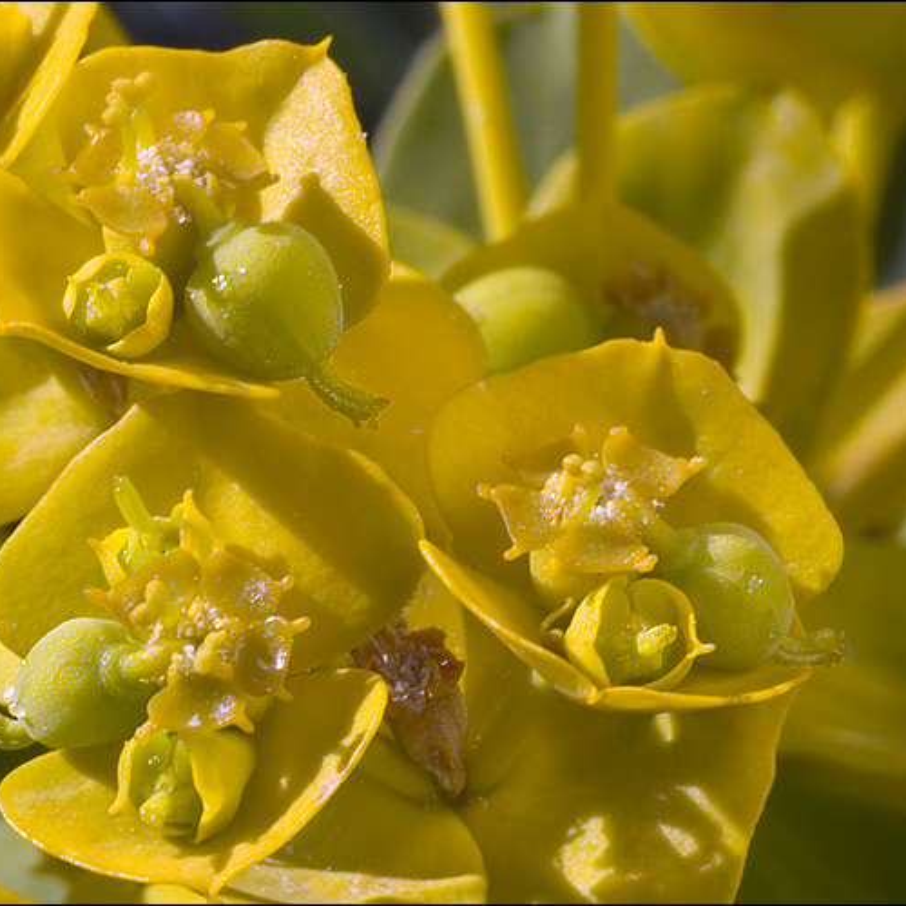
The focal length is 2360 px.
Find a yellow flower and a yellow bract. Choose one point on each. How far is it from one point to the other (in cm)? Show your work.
Yellow flower: pixel (192, 640), depth ≈ 5.7 cm
Yellow bract: pixel (167, 187), depth ≈ 5.8 cm
Gap across the image ≈ 1.1 cm
Depth gap = 5.8 − 5.7 = 0.1 cm
Straight-line distance = √(gap across the image² + depth gap²) = √(1.1² + 0.1²) = 1.1 cm
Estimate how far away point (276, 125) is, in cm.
6.1
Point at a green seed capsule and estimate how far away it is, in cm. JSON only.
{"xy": [274, 310], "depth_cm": 5.6}
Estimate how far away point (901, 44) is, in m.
0.087
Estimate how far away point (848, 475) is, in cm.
8.5
